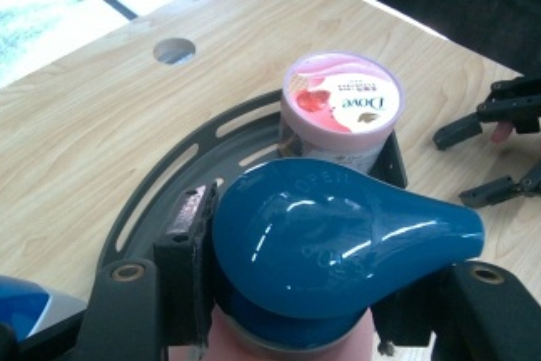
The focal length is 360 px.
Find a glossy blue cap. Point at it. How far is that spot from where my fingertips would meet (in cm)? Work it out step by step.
Where the fingertips would meet: pixel (283, 225), depth ≈ 11.4 cm
Glossy blue cap: pixel (333, 243), depth ≈ 7.5 cm
Ahead = object depth − fingertip depth = 7.5 − 11.4 = -3.9 cm
Right of the fingertips ≈ 0.7 cm
Down from the fingertips ≈ 0.1 cm
Straight-line distance = √(ahead² + right² + down²) = √((-3.9)² + 0.7² + 0.1²) = 4.0 cm
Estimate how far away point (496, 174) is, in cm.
33.8
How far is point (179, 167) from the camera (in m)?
0.323
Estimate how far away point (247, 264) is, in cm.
7.5
